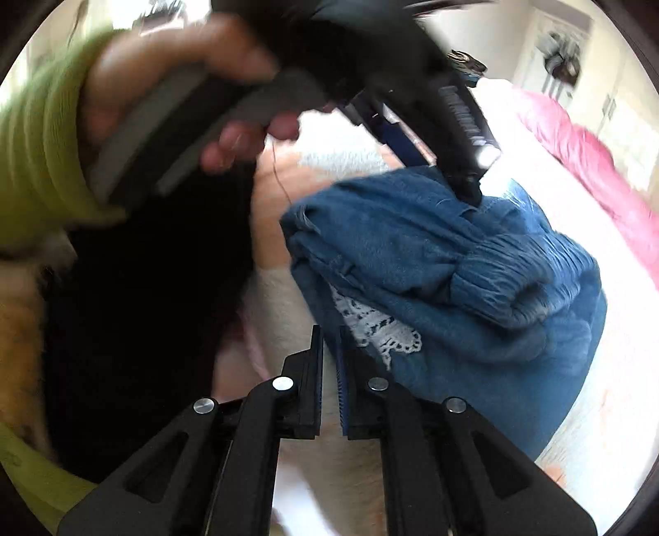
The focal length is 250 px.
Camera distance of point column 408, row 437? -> About 2.1 inches.
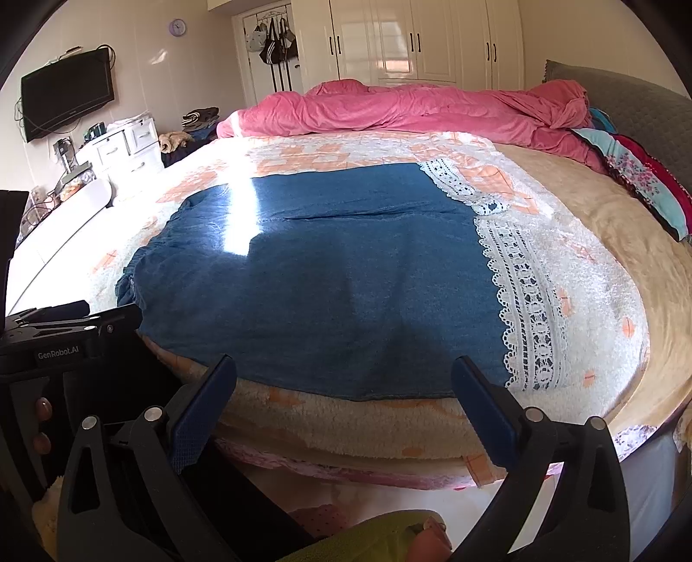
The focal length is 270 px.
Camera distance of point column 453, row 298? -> About 8.0 inches.
